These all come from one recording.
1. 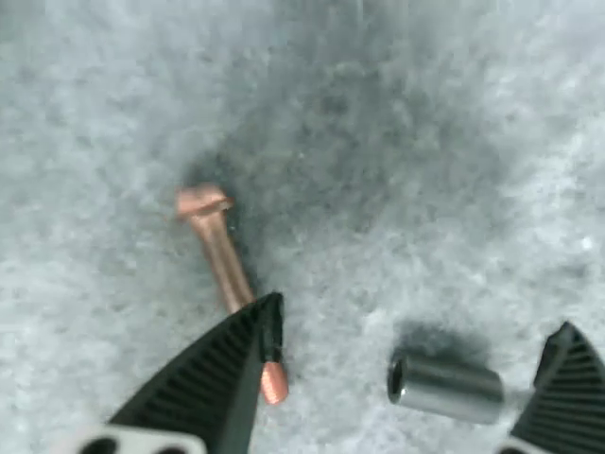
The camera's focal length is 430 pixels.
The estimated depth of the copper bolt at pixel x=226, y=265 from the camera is 13.0 cm.
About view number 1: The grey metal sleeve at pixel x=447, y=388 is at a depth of 13.9 cm.
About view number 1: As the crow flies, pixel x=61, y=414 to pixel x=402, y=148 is 13.7 cm.
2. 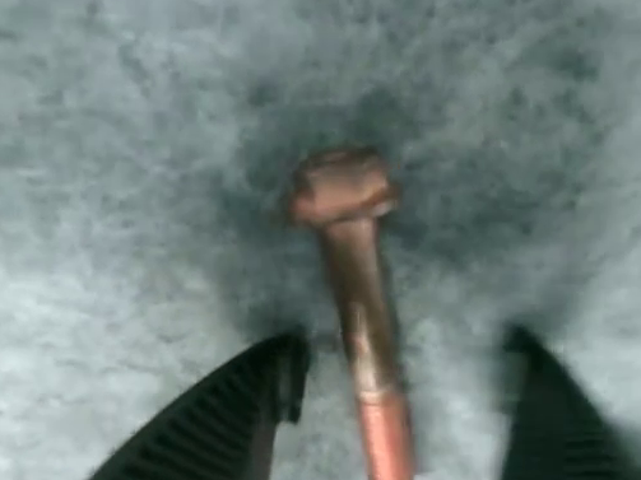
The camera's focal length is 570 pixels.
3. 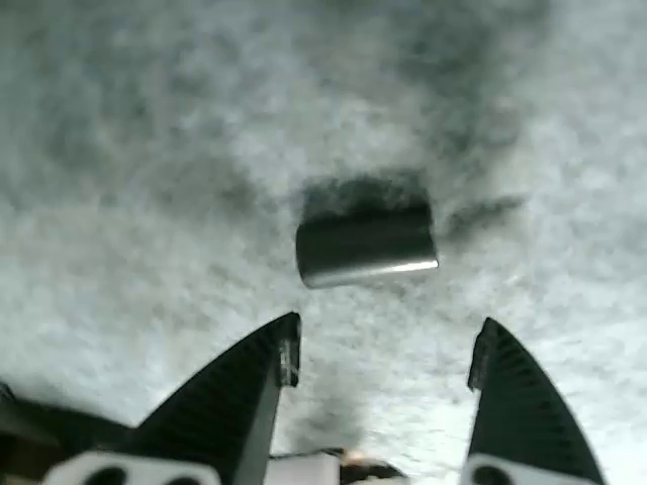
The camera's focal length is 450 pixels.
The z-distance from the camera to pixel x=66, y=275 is 14.1 cm.
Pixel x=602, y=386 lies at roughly 18.4 cm from the camera.
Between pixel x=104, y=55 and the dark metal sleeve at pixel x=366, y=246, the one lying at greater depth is the dark metal sleeve at pixel x=366, y=246.
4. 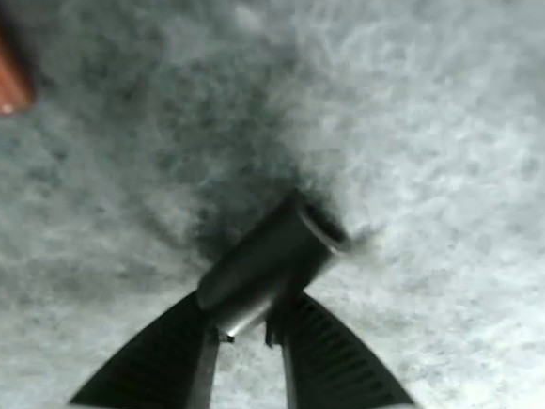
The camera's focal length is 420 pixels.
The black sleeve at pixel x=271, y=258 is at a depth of 10.0 cm.
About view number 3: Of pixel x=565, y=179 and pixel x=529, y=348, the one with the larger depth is pixel x=529, y=348.
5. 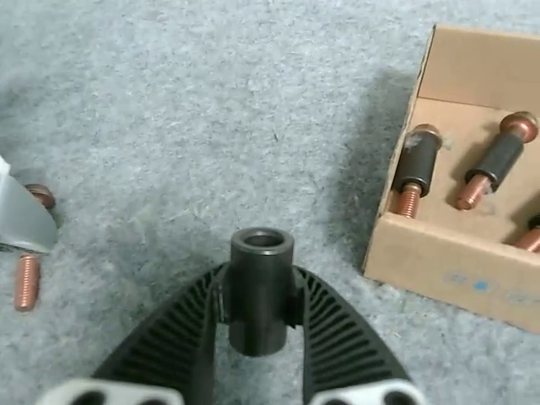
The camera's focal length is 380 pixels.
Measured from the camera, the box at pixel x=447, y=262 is 14.7 cm away.
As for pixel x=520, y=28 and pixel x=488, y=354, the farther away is pixel x=520, y=28.
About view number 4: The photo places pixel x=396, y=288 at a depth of 12.3 cm.
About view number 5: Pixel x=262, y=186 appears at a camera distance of 22.6 cm.
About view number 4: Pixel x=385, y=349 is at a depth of 14.3 cm.
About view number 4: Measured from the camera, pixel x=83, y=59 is 8.1 cm away.
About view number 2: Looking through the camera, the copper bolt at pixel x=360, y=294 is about 10.9 cm away.
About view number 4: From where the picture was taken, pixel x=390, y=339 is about 14.0 cm away.
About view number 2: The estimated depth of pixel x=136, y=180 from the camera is 11.1 cm.
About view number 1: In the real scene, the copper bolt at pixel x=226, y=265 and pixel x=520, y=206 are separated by 9.5 cm, point to point.
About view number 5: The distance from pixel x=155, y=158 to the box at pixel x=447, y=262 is 18.3 cm.
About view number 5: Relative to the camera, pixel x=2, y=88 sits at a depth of 30.6 cm.
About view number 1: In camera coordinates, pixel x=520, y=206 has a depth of 13.7 cm.
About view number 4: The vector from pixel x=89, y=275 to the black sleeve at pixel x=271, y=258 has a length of 5.4 cm.
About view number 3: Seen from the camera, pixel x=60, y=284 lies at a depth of 14.4 cm.
